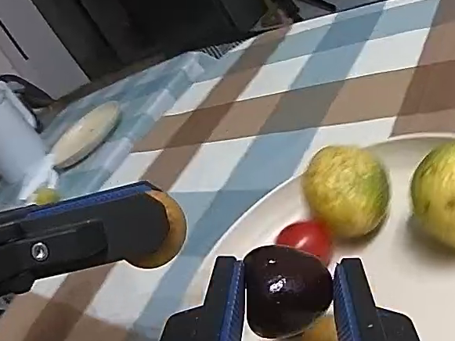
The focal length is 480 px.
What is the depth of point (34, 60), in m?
3.068
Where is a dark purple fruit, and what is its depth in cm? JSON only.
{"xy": [287, 281], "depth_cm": 12.0}
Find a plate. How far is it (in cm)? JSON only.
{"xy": [83, 137], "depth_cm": 93.4}
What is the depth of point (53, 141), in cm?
112.8
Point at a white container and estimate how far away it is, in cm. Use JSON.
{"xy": [5, 127], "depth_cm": 101.2}
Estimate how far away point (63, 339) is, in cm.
32.2
